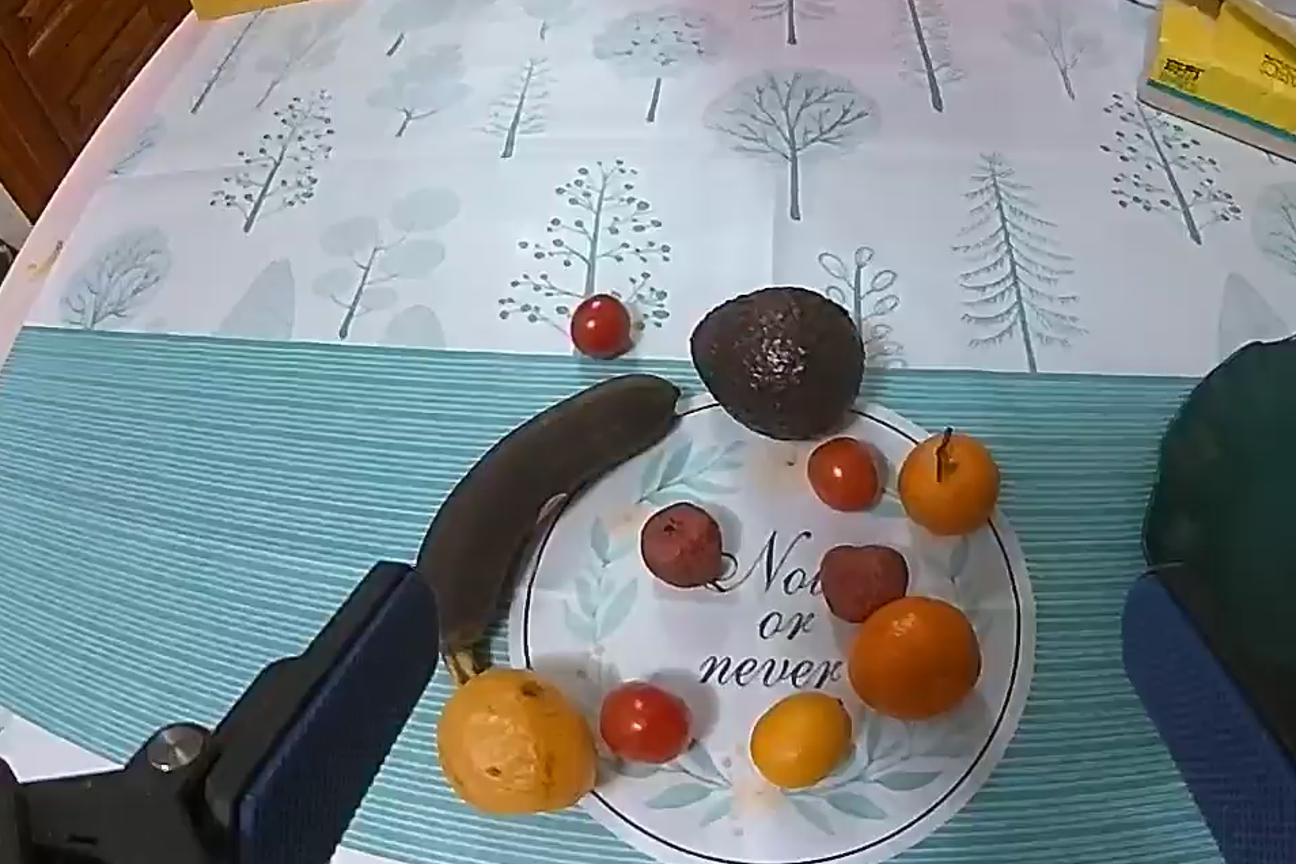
1. If you measured both the avocado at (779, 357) and the orange at (914, 659), which would turn out narrower?
orange
2. Which horizontal direction should the orange at (914, 659) be moved so that it is in the centre of the image, not off to one side?
left
3. As the frame is displayed, does the orange at (914, 659) sit down or up from the avocado?
down
4. For the white plate at (749, 640) to reach the avocado, which vertical direction in the image does it need to move?
up
